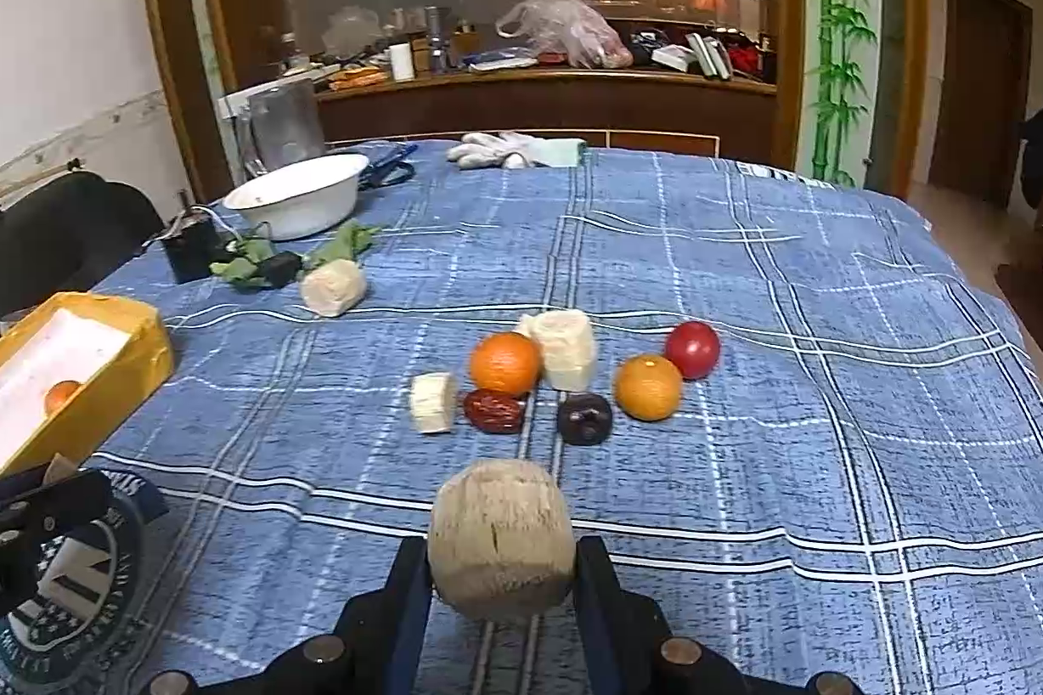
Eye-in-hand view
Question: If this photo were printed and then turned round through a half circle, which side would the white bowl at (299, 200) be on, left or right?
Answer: right

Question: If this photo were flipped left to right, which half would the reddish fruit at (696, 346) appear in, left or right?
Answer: left

